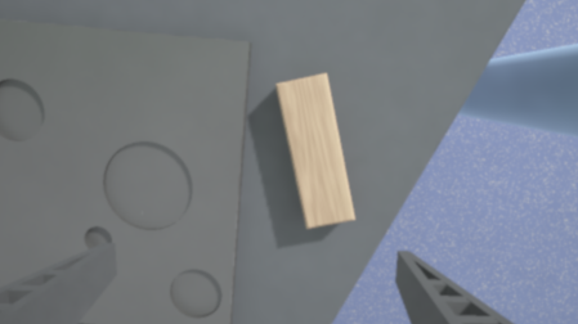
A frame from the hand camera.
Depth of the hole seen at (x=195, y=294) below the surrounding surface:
0.4 cm
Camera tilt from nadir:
11°
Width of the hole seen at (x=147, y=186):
5.3 cm
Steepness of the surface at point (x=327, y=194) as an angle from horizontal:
0°
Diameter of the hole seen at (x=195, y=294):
3.2 cm
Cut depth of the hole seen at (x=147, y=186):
0.3 cm
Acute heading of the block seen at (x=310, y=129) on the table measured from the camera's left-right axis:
78°
